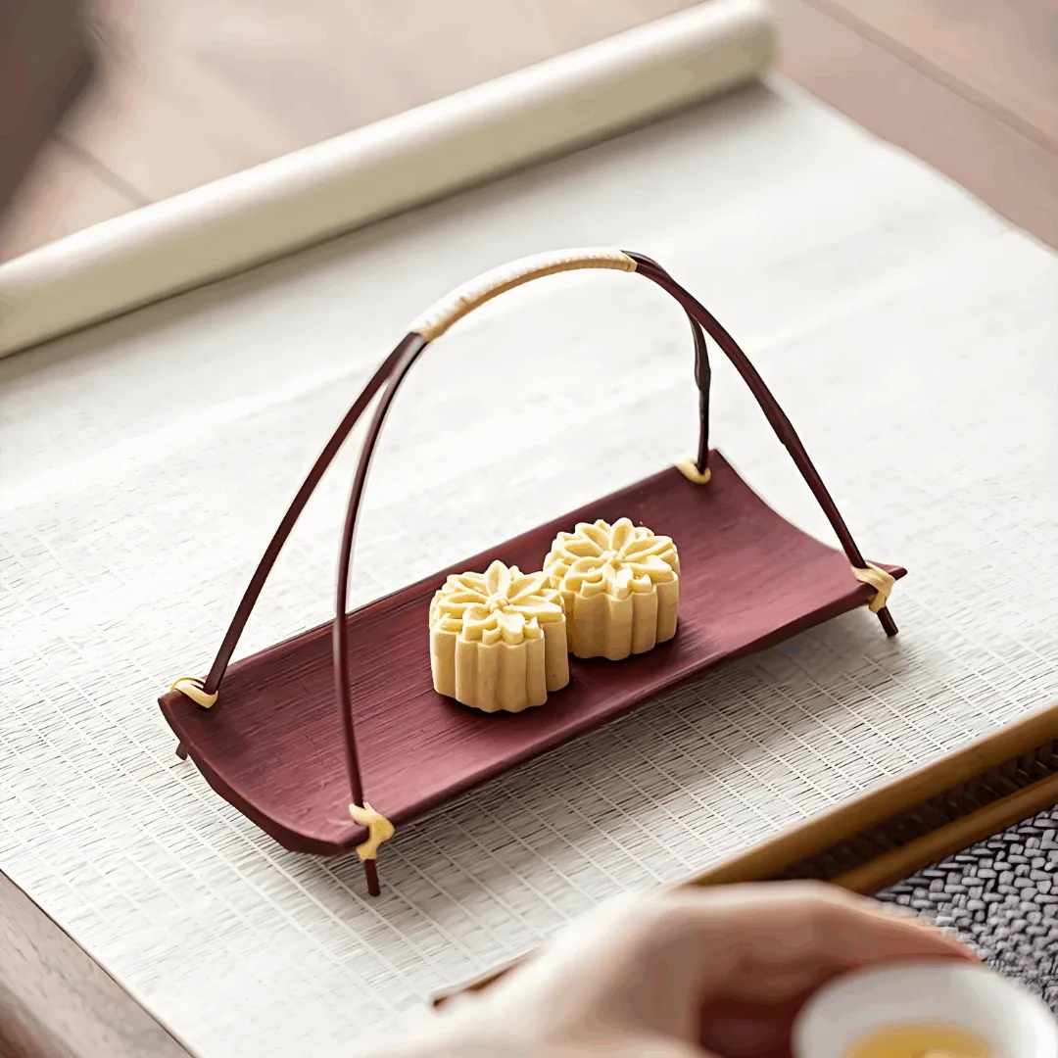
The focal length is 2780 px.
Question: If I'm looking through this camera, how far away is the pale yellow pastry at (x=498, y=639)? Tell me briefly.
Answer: Roughly 0.823 metres.

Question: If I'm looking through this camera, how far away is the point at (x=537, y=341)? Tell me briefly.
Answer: Roughly 1.034 metres.

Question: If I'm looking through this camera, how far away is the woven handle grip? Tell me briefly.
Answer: Roughly 0.794 metres.

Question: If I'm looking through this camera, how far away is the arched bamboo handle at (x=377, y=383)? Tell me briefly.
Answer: Roughly 0.790 metres.

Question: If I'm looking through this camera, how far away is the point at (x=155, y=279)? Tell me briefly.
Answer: Roughly 1.053 metres.

